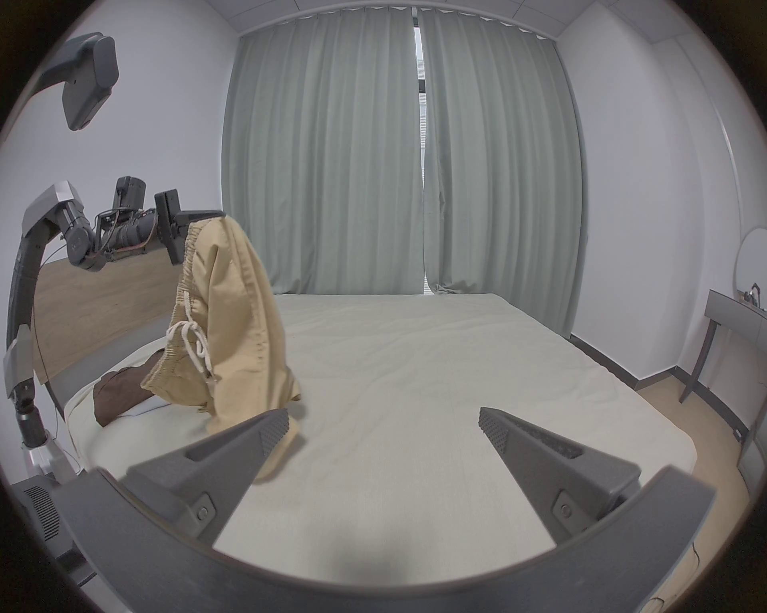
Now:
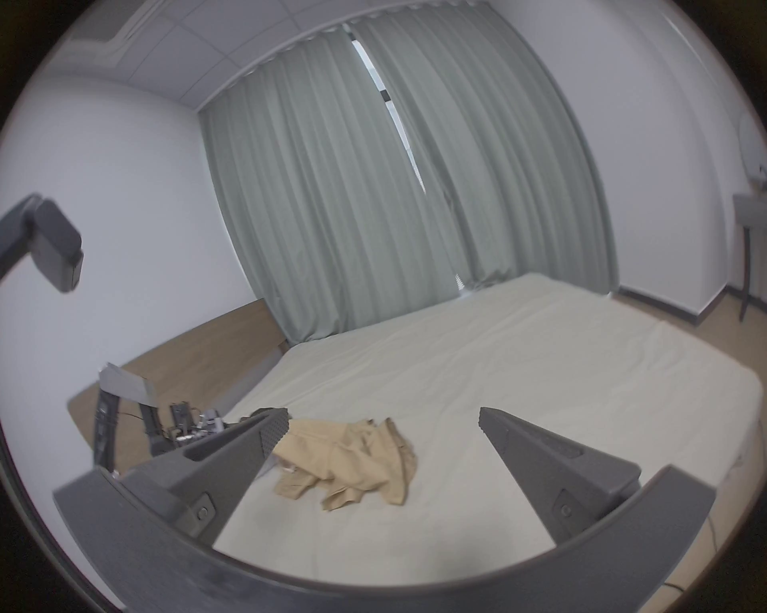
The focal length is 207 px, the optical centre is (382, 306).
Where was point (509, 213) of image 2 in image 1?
[492, 234]
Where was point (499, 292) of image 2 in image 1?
[459, 301]
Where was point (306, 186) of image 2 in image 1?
[313, 141]
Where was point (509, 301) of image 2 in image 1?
[465, 309]
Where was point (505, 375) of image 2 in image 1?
[442, 366]
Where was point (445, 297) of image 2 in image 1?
[407, 290]
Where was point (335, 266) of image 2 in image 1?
[313, 227]
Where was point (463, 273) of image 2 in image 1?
[432, 273]
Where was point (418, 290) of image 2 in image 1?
[385, 275]
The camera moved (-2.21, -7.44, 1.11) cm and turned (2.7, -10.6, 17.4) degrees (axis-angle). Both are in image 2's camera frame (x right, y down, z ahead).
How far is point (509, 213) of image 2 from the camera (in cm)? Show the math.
In image 1: (492, 234)
Lens distortion: too large to triangulate
Estimated depth ≈ 119.0 cm
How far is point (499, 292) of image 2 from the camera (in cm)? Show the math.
In image 1: (459, 301)
Lens distortion: too large to triangulate
Estimated depth ≈ 115.2 cm
